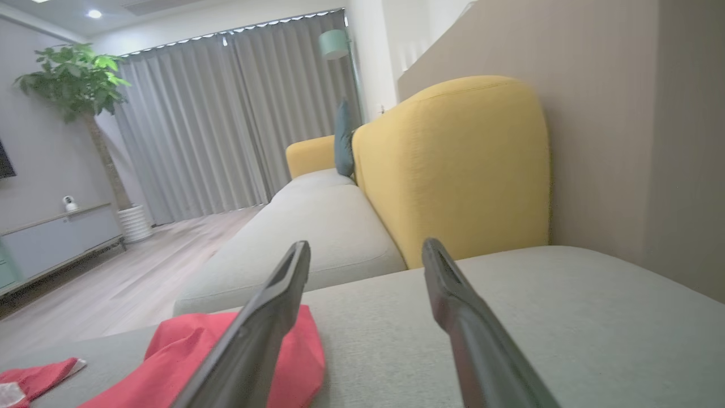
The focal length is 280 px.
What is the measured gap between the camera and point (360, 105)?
139.54 inches

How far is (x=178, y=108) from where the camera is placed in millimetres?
3386

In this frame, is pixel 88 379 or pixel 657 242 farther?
pixel 657 242

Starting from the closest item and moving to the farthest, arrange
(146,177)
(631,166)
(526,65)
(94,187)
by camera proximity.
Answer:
(631,166)
(526,65)
(94,187)
(146,177)

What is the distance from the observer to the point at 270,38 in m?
3.294

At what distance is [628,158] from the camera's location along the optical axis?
0.421 metres

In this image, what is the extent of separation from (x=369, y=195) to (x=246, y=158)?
2.863 meters

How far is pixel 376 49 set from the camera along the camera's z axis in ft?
6.600

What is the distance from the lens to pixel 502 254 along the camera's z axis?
1.601ft

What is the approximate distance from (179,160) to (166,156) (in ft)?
0.554

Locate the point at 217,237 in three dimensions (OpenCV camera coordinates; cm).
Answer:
(-129.5, 9.6, 247.4)

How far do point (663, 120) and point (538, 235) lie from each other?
0.926 ft

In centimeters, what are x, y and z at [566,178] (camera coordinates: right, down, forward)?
(40.6, -9.6, 54.8)

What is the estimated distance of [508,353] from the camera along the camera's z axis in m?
0.062

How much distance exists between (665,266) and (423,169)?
0.430m

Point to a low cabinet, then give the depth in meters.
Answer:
(56, 237), 2.031 meters

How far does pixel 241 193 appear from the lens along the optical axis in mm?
3723

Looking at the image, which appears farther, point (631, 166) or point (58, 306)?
point (58, 306)
